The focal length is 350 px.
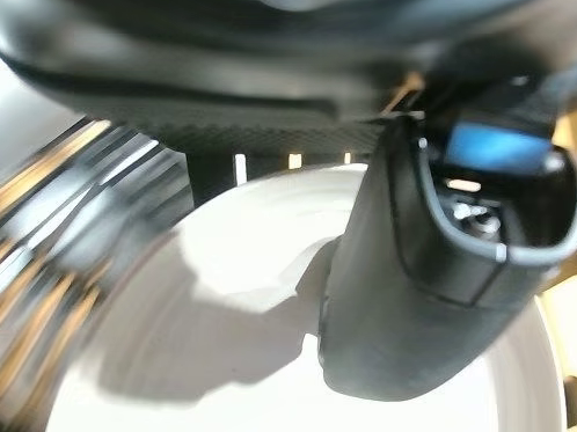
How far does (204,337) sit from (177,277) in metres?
0.026

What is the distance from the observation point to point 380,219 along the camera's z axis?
6.0 centimetres

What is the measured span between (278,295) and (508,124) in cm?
8.5

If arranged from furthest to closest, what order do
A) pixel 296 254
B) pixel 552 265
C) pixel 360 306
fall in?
pixel 296 254 → pixel 360 306 → pixel 552 265

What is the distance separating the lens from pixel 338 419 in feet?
0.418

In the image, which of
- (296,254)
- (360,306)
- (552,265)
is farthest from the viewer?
(296,254)

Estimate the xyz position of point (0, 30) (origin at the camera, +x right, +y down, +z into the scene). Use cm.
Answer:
(-3.8, -2.4, 5.1)

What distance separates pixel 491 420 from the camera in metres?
0.137

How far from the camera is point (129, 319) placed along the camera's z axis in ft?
0.346

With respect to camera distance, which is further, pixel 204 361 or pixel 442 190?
pixel 204 361

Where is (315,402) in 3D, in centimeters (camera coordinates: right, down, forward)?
(1.0, 6.9, 12.4)

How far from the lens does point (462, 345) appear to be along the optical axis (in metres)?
0.060

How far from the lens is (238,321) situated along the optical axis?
0.397 ft

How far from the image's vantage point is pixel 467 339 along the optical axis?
0.193 feet

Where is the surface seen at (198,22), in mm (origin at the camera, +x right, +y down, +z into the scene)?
(-11, -24, 48)

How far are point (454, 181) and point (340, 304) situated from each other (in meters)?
0.038

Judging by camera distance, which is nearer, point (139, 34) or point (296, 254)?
point (139, 34)

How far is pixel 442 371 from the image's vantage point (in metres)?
0.068

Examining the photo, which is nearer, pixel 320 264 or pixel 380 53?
pixel 380 53

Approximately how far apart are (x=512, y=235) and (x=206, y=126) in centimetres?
5.6

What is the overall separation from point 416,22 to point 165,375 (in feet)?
0.398

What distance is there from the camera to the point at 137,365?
0.113 m
